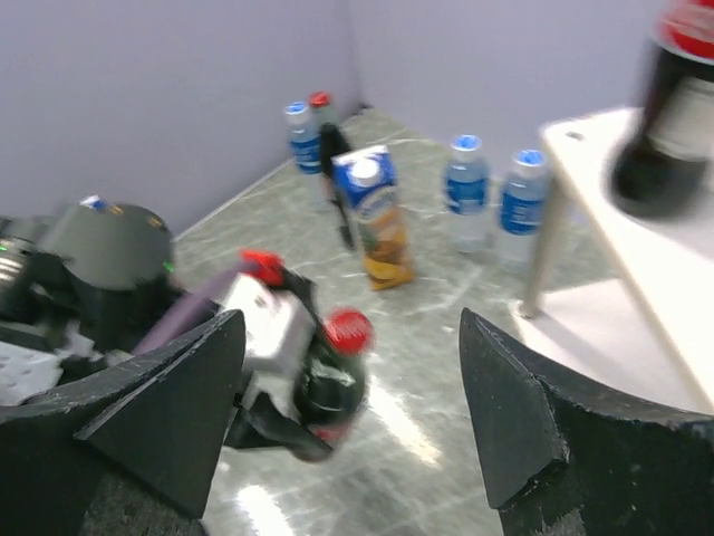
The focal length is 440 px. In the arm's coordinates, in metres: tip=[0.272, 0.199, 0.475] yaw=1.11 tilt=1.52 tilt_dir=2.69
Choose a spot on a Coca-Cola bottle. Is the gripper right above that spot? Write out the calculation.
Coca-Cola bottle: at (661, 168)
Where the gripper would land: (429, 514)
Error right in the picture ≈ 0.174 m
Error up in the picture ≈ 0.131 m
Picture right, in the arm's axes = (cos(yaw), sin(yaw)) = (cos(1.11), sin(1.11)) = (0.445, 0.896)
Picture up, in the arm's axes = (-sin(yaw), cos(yaw)) = (-0.896, 0.445)
Move = error right * picture right + error up * picture up = 0.174 * (0.445, 0.896) + 0.131 * (-0.896, 0.445) = (-0.040, 0.214) m
New position = tip + move = (0.272, 0.199) + (-0.040, 0.214) = (0.232, 0.413) m
Distance to move = sqrt((-0.040)^2 + 0.214^2) = 0.218 m
Lined up (within 0.02 m)? 0.218 >= 0.02, so no
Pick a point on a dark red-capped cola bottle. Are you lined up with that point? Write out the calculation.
Dark red-capped cola bottle: at (330, 385)
Where the gripper would land: (429, 514)
Error right in the picture ≈ -0.048 m
Error up in the picture ≈ 0.043 m
Picture right, in the arm's axes = (cos(yaw), sin(yaw)) = (cos(1.11), sin(1.11)) = (0.445, 0.896)
Picture up, in the arm's axes = (-sin(yaw), cos(yaw)) = (-0.896, 0.445)
Move = error right * picture right + error up * picture up = -0.048 * (0.445, 0.896) + 0.043 * (-0.896, 0.445) = (-0.060, -0.024) m
New position = tip + move = (0.272, 0.199) + (-0.060, -0.024) = (0.212, 0.175) m
Distance to move = sqrt((-0.060)^2 + (-0.024)^2) = 0.065 m
Lined up (within 0.02 m)? 0.065 >= 0.02, so no
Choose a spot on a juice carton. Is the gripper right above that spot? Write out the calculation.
Juice carton: at (365, 175)
Where the gripper would land: (429, 514)
Error right in the picture ≈ -0.036 m
Error up in the picture ≈ 0.327 m
Picture right, in the arm's axes = (cos(yaw), sin(yaw)) = (cos(1.11), sin(1.11)) = (0.445, 0.896)
Picture up, in the arm's axes = (-sin(yaw), cos(yaw)) = (-0.896, 0.445)
Move = error right * picture right + error up * picture up = -0.036 * (0.445, 0.896) + 0.327 * (-0.896, 0.445) = (-0.309, 0.113) m
New position = tip + move = (0.272, 0.199) + (-0.309, 0.113) = (-0.037, 0.312) m
Distance to move = sqrt((-0.309)^2 + 0.113^2) = 0.329 m
Lined up (within 0.02 m)? 0.329 >= 0.02, so no
